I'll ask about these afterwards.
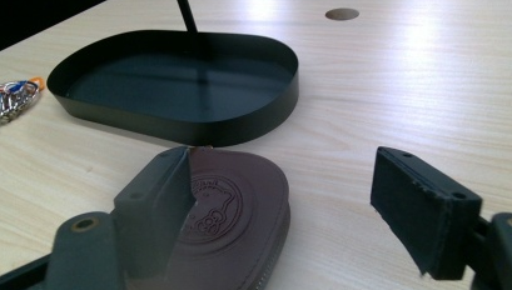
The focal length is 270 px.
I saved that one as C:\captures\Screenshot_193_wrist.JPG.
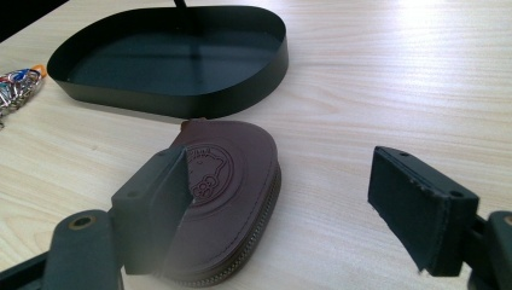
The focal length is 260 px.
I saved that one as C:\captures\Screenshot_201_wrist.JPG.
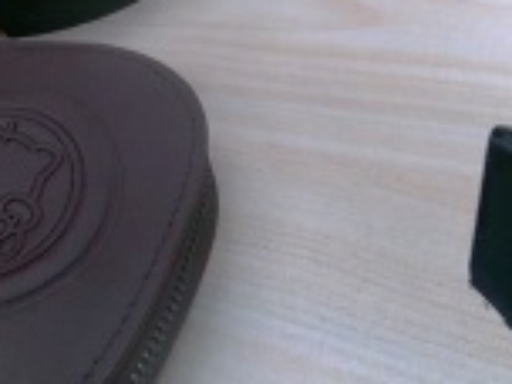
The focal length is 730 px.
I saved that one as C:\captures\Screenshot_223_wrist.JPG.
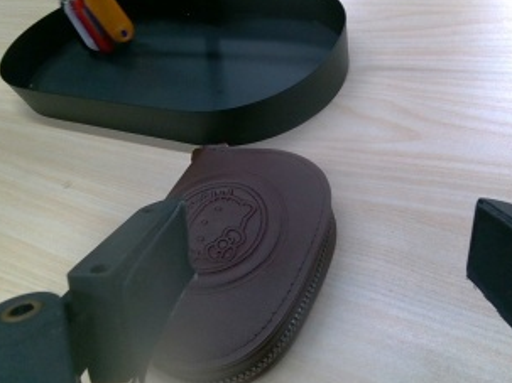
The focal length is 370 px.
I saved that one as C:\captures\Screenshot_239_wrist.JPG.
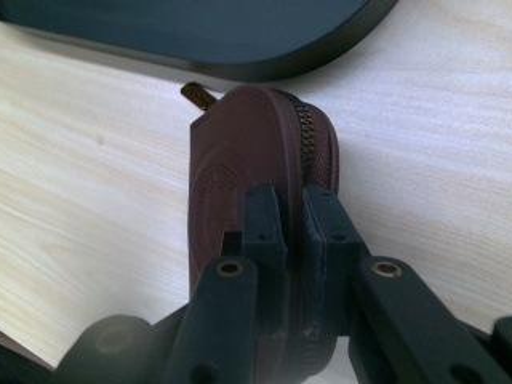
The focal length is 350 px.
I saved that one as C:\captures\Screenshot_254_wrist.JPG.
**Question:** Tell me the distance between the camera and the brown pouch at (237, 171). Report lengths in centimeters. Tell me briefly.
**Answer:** Estimated at 13.1 centimeters.

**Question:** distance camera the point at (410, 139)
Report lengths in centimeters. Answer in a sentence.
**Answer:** Its depth is about 15.2 centimeters.

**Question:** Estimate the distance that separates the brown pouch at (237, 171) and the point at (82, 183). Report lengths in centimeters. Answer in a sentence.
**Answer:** I get 13.1 centimeters.

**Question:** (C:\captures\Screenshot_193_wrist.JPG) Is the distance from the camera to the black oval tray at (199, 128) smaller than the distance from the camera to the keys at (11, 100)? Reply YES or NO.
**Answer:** YES.

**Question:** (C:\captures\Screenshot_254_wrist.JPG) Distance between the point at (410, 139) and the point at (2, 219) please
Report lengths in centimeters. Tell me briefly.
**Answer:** roughly 26.4 centimeters

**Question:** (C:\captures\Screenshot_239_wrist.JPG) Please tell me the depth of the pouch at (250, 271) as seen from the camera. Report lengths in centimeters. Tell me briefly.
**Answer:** Somewhere near 14.8 centimeters.

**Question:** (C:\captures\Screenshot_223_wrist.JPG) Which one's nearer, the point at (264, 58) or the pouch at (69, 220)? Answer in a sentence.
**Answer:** It's the pouch at (69, 220).

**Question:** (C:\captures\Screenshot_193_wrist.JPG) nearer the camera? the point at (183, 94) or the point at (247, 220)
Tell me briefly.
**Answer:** Closer: the point at (247, 220)

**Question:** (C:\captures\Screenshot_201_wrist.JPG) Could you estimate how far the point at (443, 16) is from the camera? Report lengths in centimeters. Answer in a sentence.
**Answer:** I'd say 27.1 centimeters.

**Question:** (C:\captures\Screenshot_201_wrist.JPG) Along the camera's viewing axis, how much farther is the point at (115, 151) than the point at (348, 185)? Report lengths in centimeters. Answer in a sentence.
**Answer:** The gap is 6.0 centimeters.

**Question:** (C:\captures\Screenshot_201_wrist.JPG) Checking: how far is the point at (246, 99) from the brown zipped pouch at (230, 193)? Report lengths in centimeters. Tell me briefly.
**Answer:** approx 10.2 centimeters

